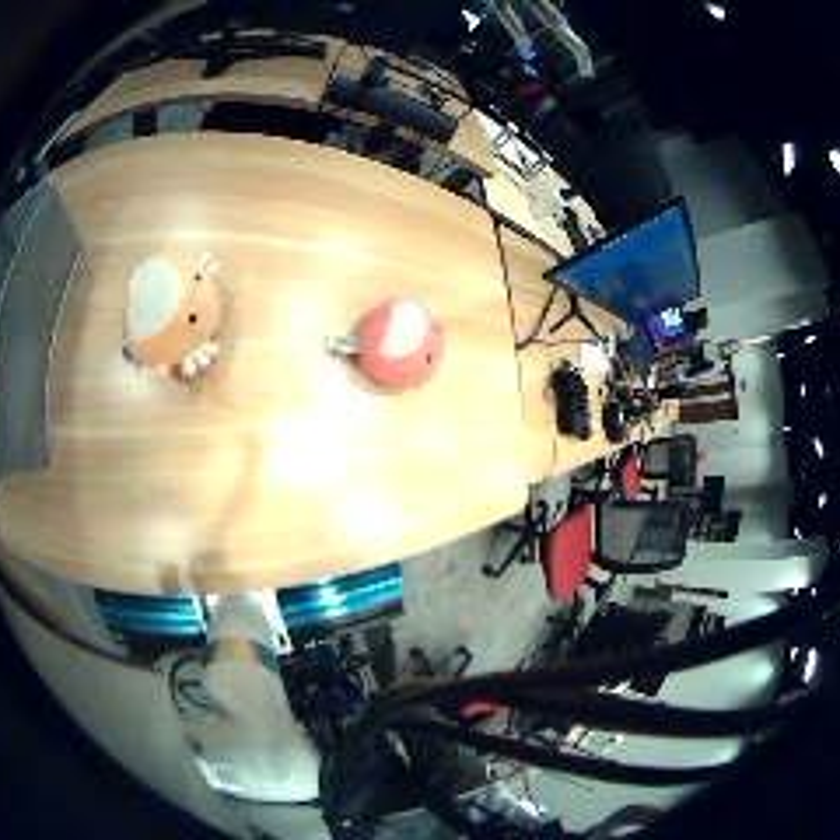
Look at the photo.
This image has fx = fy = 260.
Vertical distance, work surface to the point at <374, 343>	0.070 m
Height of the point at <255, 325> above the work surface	0.000 m
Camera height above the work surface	0.364 m
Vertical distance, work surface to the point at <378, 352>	0.072 m
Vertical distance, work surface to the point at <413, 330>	0.092 m
